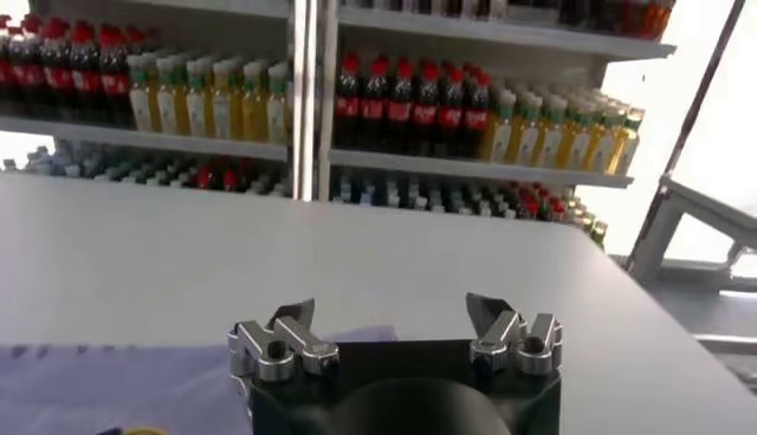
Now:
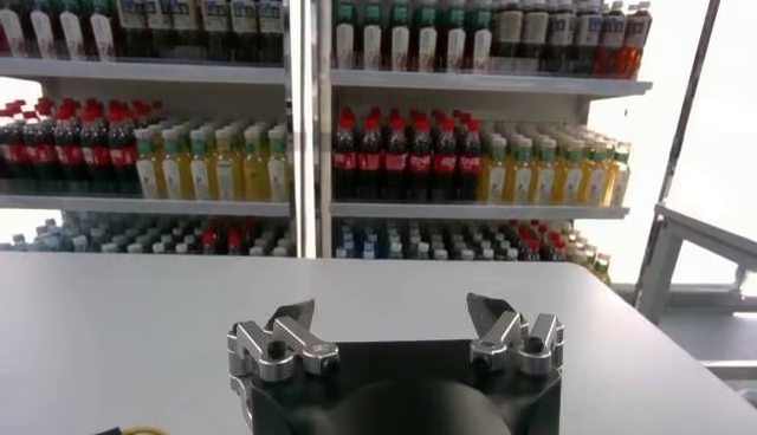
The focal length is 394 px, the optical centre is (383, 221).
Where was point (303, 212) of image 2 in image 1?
[301, 157]
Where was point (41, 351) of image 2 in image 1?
[22, 270]
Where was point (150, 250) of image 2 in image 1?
[144, 184]
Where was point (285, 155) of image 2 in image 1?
[285, 96]
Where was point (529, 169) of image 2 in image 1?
[536, 130]
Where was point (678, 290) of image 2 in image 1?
[668, 265]
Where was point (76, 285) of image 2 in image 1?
[60, 209]
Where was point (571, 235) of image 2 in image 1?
[571, 202]
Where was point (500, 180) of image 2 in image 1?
[505, 139]
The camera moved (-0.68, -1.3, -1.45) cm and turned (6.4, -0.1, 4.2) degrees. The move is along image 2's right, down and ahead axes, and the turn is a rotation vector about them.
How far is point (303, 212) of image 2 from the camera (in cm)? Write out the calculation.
Same point in image 1: (301, 157)
Lens distortion: small
Corrected for the turn = (301, 157) rotated by (-6.4, 0.1, -4.2) degrees = (300, 208)
Shift in y = 208 − 212 = -4 px, too small to triangulate
Depth ≈ 101.3 cm
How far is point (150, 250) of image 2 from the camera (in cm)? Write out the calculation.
Same point in image 1: (144, 184)
Lens distortion: small
Corrected for the turn = (144, 184) rotated by (-6.4, 0.1, -4.2) degrees = (145, 246)
Shift in x = 145 − 150 = -5 px, too small to triangulate
Depth ≈ 117.8 cm
